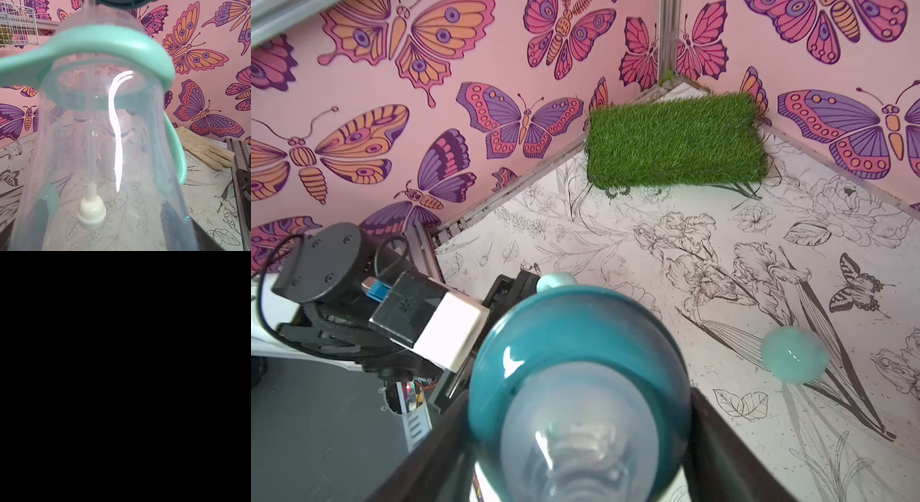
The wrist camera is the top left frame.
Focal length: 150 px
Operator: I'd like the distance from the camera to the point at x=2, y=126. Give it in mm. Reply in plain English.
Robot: The range from the camera to the point at x=2, y=126 is 505 mm.
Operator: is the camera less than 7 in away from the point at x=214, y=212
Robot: No
